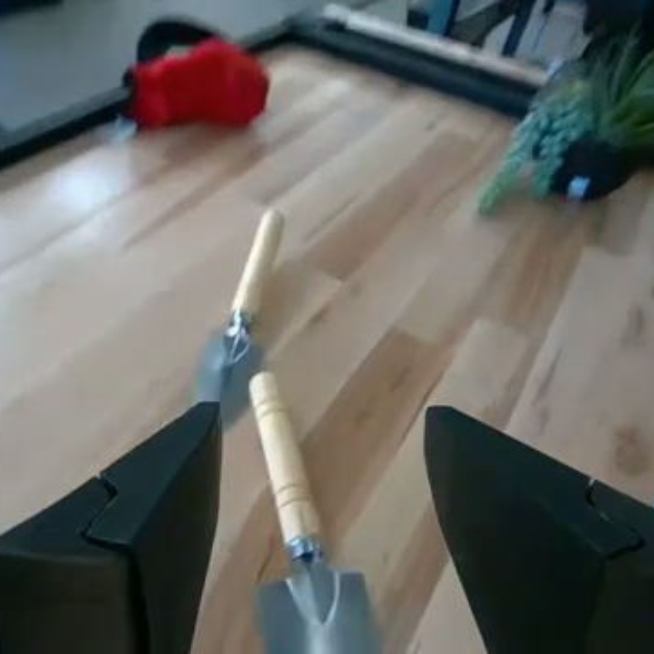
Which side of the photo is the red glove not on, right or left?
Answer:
Right
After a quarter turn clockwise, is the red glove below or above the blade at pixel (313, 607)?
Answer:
Above
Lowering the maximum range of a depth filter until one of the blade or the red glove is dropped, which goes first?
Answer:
The red glove
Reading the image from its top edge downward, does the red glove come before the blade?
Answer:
Yes
